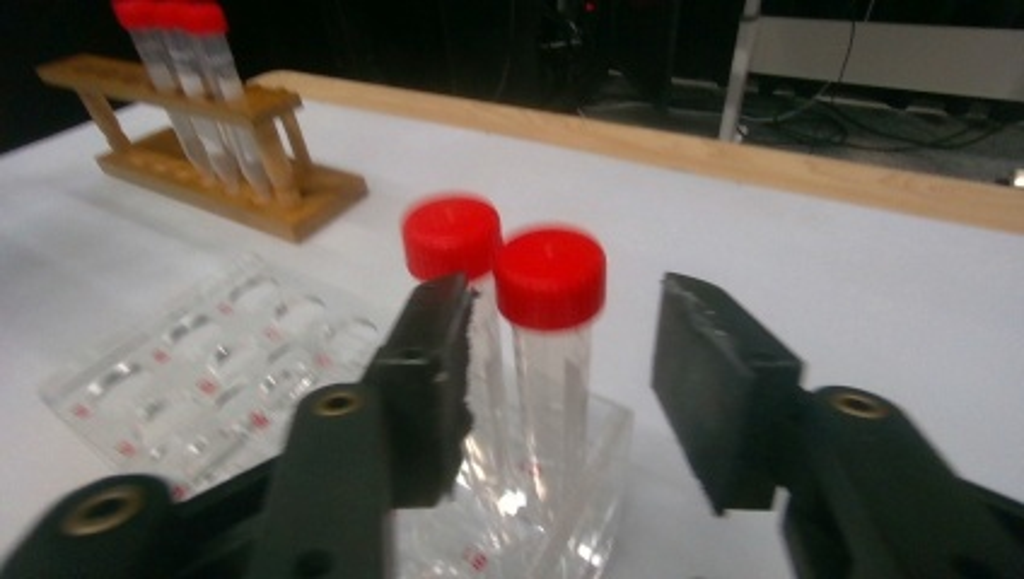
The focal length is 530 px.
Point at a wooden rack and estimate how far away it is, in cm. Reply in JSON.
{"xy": [322, 189], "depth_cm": 35.4}
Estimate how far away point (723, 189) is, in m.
0.341
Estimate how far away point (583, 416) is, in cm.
11.7
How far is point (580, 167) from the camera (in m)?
0.377
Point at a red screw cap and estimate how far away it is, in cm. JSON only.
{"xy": [452, 223], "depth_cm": 10.6}
